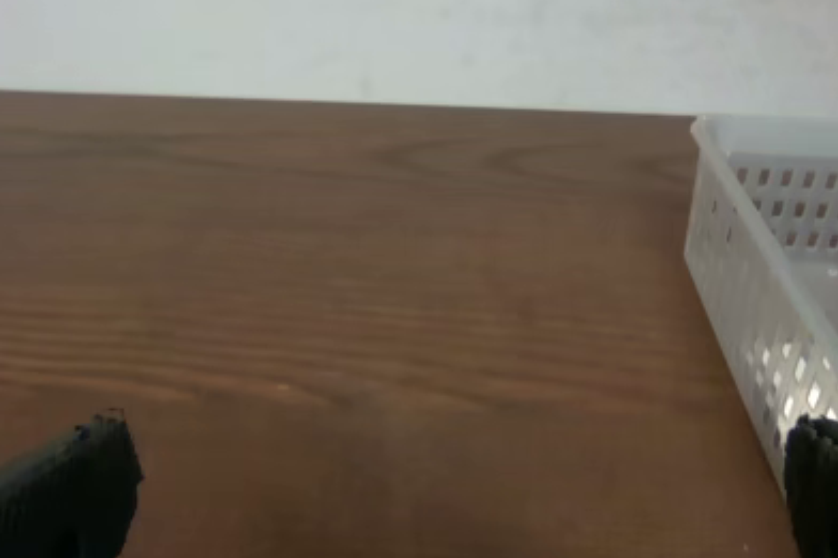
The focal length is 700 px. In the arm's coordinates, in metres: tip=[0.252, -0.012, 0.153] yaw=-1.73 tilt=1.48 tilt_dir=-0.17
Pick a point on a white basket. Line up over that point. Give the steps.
White basket: pixel (770, 317)
Going straight down, the gripper lands: below the image
Gap right in the image ≈ 0.140 m
Gap up in the image ≈ 0.161 m
Image right, in the arm's axes = (cos(yaw), sin(yaw)) = (cos(-1.73), sin(-1.73)) = (-0.159, -0.987)
Image up, in the arm's axes = (-sin(yaw), cos(yaw)) = (0.987, -0.159)
Move = gap right × image right + gap up × image up = 0.140 × (-0.159, -0.987) + 0.161 × (0.987, -0.159) = (0.137, -0.164) m
New position = tip + move = (0.252, -0.012) + (0.137, -0.164) = (0.389, -0.176) m
Length of the move = √(0.137² + (-0.164)²) = 0.214 m
Lined up already (within 0.02 m)? 0.214 ≥ 0.02, so no
